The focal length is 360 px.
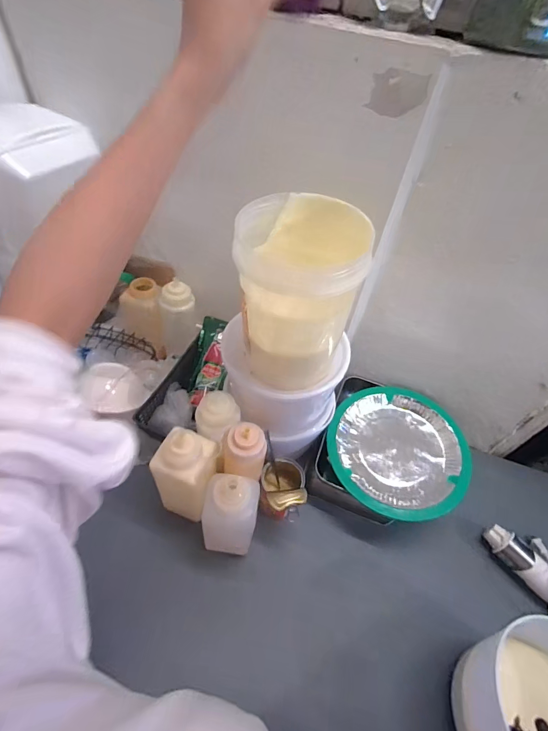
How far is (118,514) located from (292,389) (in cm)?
33.4

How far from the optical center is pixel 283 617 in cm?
59.3

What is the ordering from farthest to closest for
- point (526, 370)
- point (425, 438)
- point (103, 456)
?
point (425, 438) → point (526, 370) → point (103, 456)

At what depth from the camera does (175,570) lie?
588 millimetres

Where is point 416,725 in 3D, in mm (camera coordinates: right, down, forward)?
(202, 510, 506)

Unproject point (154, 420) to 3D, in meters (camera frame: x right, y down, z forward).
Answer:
(-0.233, 0.108, 0.694)

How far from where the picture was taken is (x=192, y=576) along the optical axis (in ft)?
1.96

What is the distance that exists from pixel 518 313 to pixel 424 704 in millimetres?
597

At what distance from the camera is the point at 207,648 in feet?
1.84

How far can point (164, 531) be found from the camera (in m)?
0.59

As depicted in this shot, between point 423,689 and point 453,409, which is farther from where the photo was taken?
point 453,409

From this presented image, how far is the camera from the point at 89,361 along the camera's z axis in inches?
29.44

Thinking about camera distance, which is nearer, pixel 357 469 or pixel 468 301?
pixel 468 301

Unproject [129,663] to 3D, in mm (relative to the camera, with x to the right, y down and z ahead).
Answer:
(-211, 435, 522)

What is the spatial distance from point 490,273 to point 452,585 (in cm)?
50.8

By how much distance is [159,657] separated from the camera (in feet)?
1.77

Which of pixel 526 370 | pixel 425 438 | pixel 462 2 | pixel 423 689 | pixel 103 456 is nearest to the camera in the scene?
pixel 103 456

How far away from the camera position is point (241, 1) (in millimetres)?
230

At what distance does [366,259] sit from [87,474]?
0.33 meters

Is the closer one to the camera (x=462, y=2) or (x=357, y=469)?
(x=462, y=2)

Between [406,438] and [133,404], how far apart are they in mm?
525

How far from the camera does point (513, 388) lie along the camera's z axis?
658 mm

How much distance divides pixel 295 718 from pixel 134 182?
2.340 ft
